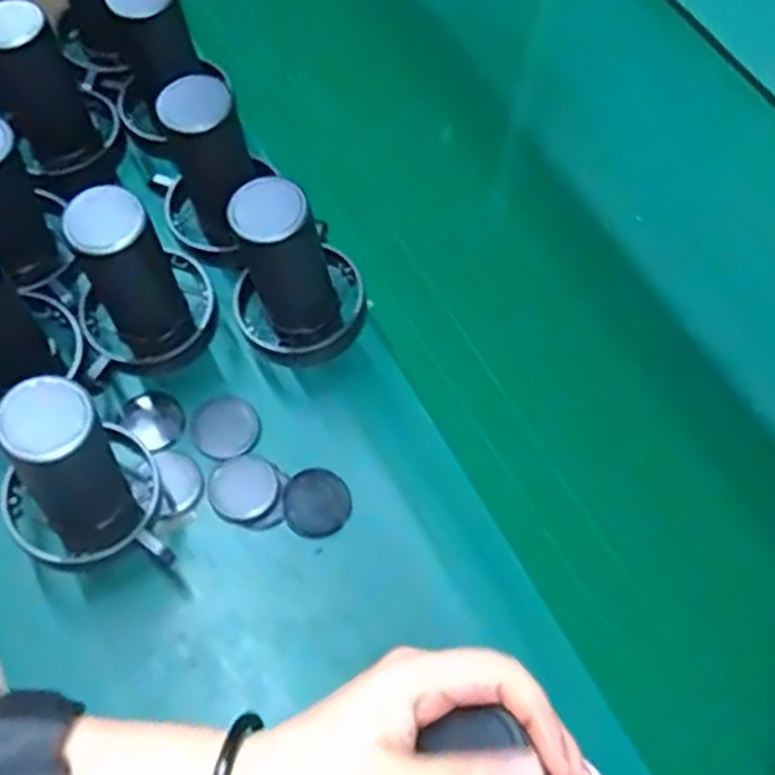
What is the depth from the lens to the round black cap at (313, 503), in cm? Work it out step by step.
Opposite edges: (317, 467), (317, 538)
True size parallel to the image plane ≈ 5.2 cm
Size in pixels = 538 - 467 = 71 px
Focal length ≈ 830 px
Distance from the camera = focal length × true size / size in pixels = 830 × 5.2 / 71 = 60.8 cm
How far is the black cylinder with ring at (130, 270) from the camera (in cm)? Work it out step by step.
Opposite edges: (117, 185), (150, 373)
True size parallel to the image plane ≈ 13.5 cm
Size in pixels = √((150 - 117)² + (373 - 185)²) = 191 px
Distance from the camera = focal length × true size / size in pixels = 830 × 13.5 / 191 = 58.7 cm
